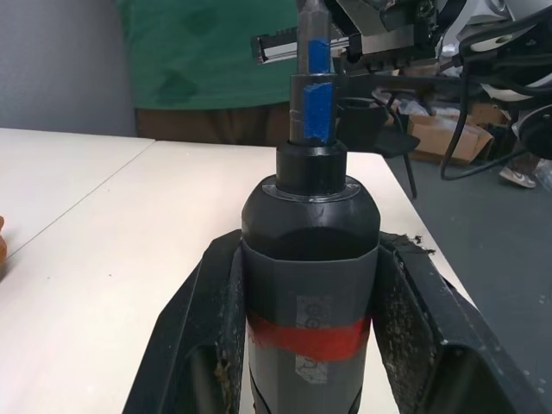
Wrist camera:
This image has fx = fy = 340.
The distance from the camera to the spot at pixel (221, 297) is 6.5 cm.
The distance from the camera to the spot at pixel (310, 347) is 7.8 cm.
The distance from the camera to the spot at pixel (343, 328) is 7.6 cm.
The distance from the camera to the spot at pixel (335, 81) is 7.0 cm.
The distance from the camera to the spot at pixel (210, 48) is 53.5 cm.
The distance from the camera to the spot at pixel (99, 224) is 34.7 cm.
